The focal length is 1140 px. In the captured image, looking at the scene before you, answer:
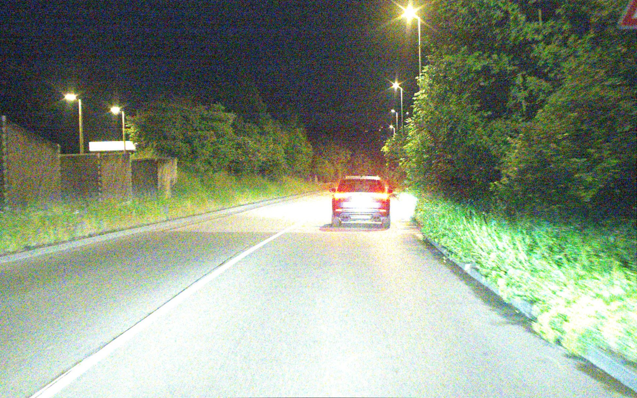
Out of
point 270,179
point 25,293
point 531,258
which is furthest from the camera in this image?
point 270,179

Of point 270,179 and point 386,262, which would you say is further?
point 270,179

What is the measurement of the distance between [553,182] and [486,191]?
25.1ft

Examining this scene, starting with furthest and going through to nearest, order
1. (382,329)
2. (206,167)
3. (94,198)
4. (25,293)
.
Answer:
(206,167) > (94,198) > (25,293) > (382,329)

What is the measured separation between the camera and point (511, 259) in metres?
14.4

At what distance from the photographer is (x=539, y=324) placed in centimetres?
1170

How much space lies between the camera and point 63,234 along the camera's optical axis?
23596mm

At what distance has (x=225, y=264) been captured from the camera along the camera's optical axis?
19656mm

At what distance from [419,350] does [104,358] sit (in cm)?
274

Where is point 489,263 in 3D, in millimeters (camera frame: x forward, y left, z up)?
(15936, -2423, -953)

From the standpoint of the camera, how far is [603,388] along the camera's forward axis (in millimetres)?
8358

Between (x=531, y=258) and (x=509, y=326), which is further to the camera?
(x=531, y=258)

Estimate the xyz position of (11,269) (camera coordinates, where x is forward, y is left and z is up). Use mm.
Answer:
(18326, 4910, -1194)

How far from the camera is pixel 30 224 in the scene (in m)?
22.4

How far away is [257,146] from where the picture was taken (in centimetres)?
6473

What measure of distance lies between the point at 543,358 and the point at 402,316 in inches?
120

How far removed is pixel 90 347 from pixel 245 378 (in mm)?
2217

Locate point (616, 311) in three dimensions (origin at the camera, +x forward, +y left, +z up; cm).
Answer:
(914, -241, -94)

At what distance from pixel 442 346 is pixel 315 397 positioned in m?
2.65

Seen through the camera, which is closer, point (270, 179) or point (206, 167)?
point (206, 167)

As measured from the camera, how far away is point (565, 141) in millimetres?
11882

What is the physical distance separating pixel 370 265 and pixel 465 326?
7901 mm

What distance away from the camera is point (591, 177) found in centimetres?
1173
